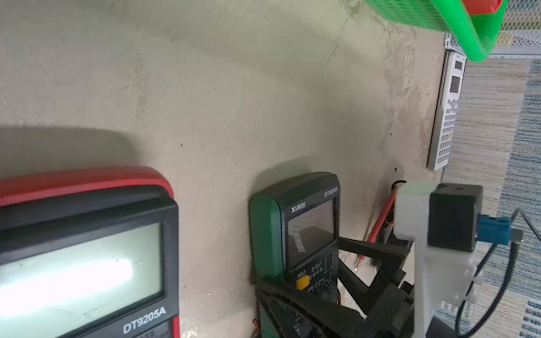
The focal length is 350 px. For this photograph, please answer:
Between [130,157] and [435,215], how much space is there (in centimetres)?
16.8

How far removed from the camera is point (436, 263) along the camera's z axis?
0.663 feet

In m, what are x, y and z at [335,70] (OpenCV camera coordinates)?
(0.055, -0.075, 0.297)

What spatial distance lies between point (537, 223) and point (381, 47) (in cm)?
48.4

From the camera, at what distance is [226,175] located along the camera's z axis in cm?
22.1

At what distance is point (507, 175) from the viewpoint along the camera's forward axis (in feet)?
2.05

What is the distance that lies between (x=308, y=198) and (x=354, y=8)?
0.524ft

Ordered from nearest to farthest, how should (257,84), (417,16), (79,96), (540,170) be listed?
(79,96), (257,84), (417,16), (540,170)

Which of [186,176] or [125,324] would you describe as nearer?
[125,324]

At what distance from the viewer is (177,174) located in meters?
0.19

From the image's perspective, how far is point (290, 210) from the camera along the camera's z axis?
0.781ft

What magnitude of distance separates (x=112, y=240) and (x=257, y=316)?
161 mm

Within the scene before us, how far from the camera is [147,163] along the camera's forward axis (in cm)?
18.1

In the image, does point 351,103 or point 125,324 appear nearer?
point 125,324

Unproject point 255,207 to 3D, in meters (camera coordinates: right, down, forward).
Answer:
(-0.009, 0.025, 0.240)

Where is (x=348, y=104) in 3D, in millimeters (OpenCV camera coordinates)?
(71, -53, 321)

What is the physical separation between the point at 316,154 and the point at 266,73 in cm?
8.6

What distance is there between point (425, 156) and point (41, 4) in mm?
512

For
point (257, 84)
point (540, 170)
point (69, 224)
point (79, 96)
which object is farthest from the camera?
point (540, 170)

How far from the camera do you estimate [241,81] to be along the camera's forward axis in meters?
0.22

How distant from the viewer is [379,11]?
0.33 m

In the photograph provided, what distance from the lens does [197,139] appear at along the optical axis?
0.20m

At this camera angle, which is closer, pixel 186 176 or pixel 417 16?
pixel 186 176
